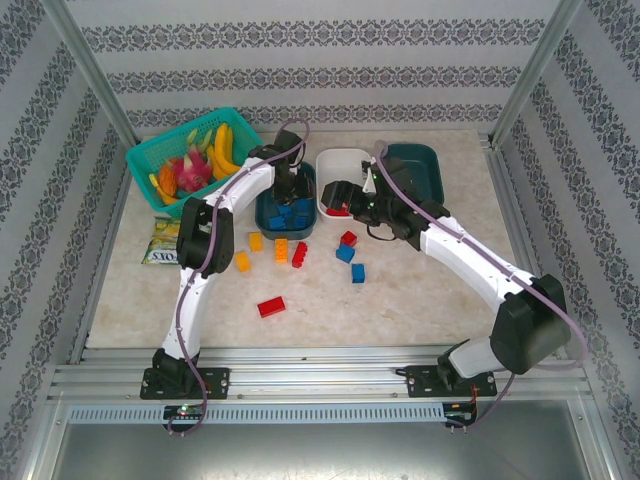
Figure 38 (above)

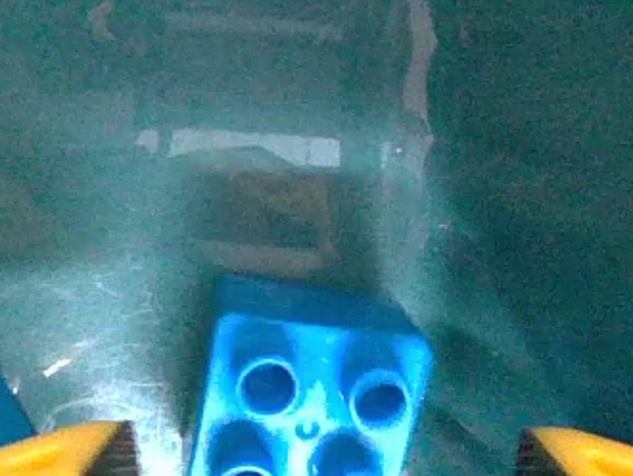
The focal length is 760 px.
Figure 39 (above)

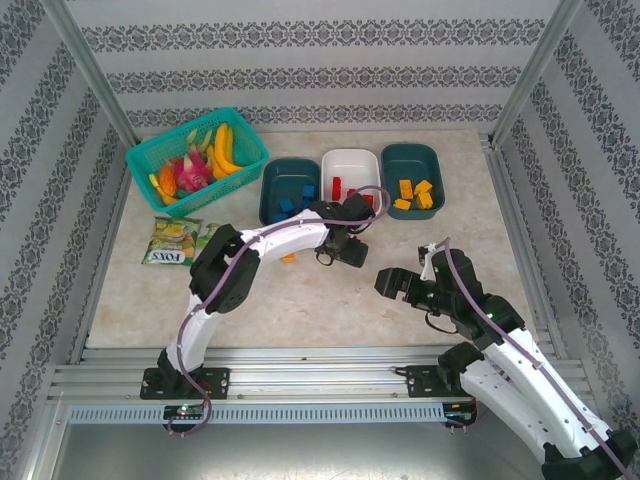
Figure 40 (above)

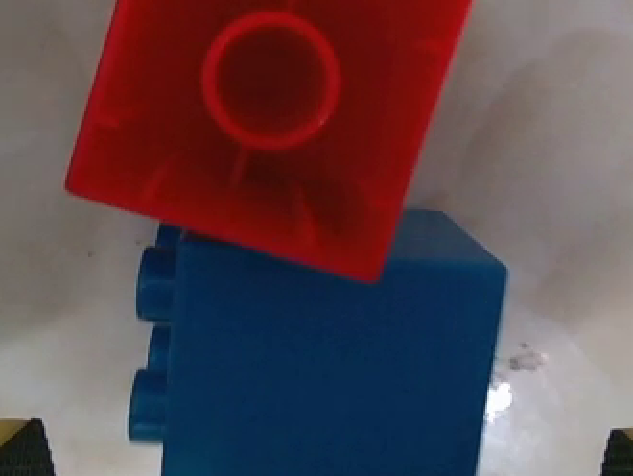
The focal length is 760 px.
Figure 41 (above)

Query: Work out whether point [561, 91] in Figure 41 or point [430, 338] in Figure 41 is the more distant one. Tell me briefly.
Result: Point [561, 91] in Figure 41 is the more distant one.
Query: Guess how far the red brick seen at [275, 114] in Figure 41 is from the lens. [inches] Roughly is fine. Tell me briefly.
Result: Somewhere near 3 inches.
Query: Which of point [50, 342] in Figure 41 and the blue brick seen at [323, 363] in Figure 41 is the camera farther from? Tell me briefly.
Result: I'd go with point [50, 342] in Figure 41.
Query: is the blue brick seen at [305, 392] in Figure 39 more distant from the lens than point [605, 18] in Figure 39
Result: yes
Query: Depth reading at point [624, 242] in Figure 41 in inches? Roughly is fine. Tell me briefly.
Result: It's 5 inches away.
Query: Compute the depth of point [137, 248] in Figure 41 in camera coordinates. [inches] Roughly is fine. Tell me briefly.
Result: The depth is 5 inches.
